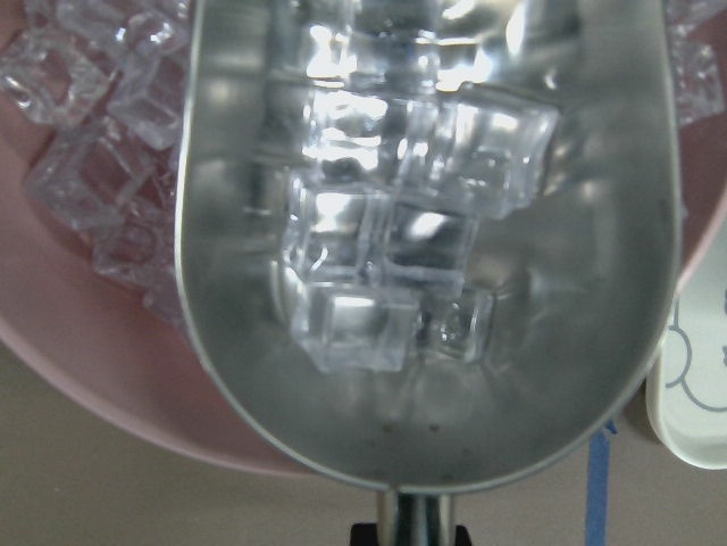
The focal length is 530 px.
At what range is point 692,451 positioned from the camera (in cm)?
23.2

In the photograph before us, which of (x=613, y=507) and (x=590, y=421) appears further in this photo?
(x=613, y=507)

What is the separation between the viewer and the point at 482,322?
5.05 inches

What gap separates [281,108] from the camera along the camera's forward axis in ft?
0.43

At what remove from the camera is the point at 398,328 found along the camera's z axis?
0.418ft

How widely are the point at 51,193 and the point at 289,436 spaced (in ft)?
0.30

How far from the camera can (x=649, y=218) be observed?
0.11 m

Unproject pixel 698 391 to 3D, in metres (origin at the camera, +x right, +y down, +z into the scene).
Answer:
(0.153, 0.055, 0.240)

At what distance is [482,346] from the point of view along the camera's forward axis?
0.13 meters

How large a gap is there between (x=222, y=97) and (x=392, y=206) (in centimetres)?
4.7

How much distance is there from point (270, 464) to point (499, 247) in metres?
0.08

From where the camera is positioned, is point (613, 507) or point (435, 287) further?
point (613, 507)

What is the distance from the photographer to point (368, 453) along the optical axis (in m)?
0.12

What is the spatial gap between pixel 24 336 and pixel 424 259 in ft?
0.30

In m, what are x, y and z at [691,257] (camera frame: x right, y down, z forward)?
(0.082, -0.003, 0.132)

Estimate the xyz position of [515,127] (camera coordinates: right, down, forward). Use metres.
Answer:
(0.036, -0.034, 0.126)

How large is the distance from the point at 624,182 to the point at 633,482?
18.4 centimetres

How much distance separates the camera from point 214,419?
132mm

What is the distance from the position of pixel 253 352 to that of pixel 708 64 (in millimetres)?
136

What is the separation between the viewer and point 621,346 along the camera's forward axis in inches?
4.37
